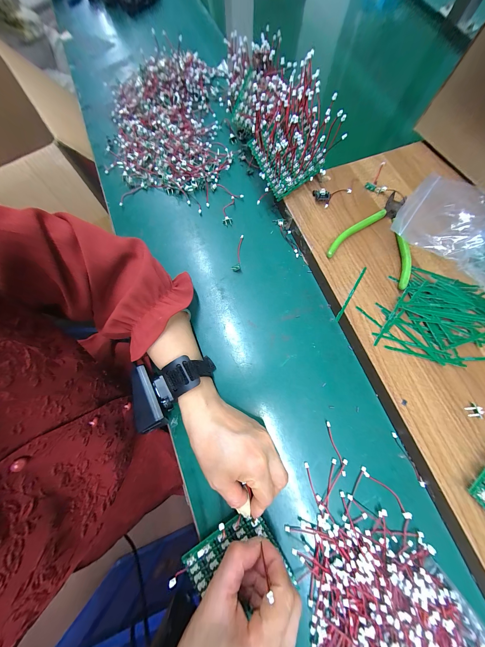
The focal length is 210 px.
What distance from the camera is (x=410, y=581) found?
0.19m

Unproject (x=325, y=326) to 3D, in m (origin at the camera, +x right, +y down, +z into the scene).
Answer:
(0.114, 0.004, 0.285)

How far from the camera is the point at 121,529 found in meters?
0.31

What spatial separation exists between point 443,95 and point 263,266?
354mm

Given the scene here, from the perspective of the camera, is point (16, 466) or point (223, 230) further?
point (223, 230)

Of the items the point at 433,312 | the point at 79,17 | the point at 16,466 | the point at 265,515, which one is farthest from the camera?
the point at 79,17

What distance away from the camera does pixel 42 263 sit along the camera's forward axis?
174 mm

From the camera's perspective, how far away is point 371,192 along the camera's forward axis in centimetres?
30.9

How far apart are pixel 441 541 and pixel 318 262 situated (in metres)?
0.33

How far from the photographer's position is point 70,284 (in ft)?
0.66

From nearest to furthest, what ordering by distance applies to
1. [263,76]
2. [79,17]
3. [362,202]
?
[362,202], [263,76], [79,17]

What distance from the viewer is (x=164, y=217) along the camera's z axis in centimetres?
35.4

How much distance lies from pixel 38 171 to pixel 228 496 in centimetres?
59.5

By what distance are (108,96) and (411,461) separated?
0.80m

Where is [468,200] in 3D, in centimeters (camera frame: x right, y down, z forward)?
(30.8, -16.8, 28.2)

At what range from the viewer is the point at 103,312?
0.25 metres

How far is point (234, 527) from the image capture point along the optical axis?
0.705 ft

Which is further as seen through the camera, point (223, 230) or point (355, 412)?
point (223, 230)

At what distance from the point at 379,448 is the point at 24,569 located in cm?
33.1

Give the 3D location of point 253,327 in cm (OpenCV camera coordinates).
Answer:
(1.5, 0.6, 29.1)

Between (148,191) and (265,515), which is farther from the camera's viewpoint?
(148,191)

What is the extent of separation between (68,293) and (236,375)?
201 mm

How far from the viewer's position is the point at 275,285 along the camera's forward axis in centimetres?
30.6
